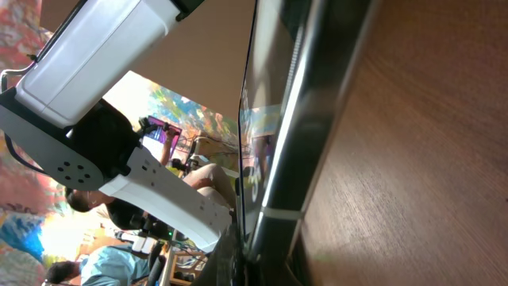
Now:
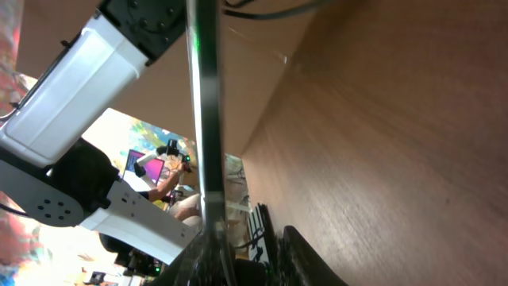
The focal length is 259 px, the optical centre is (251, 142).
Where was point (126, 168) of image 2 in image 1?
[144, 134]
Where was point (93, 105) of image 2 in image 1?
[118, 61]
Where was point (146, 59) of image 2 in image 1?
[177, 11]
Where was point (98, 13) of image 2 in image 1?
moved
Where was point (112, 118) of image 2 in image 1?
[132, 83]
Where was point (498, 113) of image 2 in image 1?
out of view
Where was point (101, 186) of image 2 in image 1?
[122, 151]
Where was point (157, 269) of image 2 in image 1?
[170, 233]
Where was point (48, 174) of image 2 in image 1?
[67, 135]
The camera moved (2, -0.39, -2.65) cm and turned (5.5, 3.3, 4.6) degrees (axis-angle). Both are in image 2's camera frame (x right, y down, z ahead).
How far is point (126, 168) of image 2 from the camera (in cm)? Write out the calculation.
In image 1: (144, 134)
Lens distortion: small
Without the rotation = (144, 134) rotated by (-5.5, -3.3, -4.6) degrees = (126, 168)
Disparity in x = 126 − 126 = 0 px, too small to triangulate
Depth by eye ≈ 251.5 cm
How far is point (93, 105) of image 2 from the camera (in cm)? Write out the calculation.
In image 1: (118, 61)
Lens distortion: small
Without the rotation = (118, 61) rotated by (-5.5, -3.3, -4.6) degrees = (97, 97)
Disparity in y = 97 − 105 = -8 px, too small to triangulate
Depth by eye ≈ 26.5 cm
